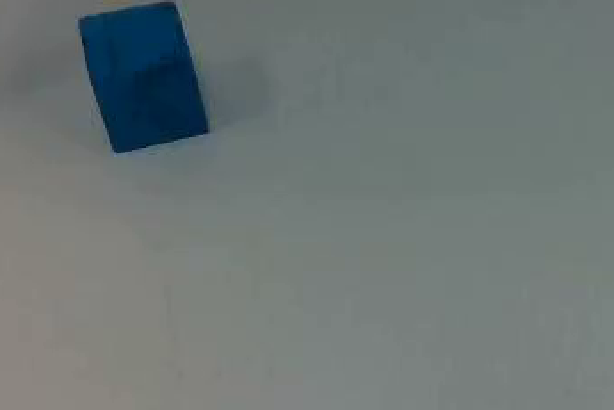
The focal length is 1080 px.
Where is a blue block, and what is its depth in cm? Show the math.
Location: (145, 77)
Edges: (125, 7), (159, 144)
Span in the image = √((159 - 125)² + (144 - 7)²) = 141 px
Real span ≈ 6.8 cm
Depth = focal length · real span / span in the image = 1080 · 6.8 / 141 = 52.1 cm
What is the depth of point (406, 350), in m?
0.471
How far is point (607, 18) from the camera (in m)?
0.619
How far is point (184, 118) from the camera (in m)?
0.549
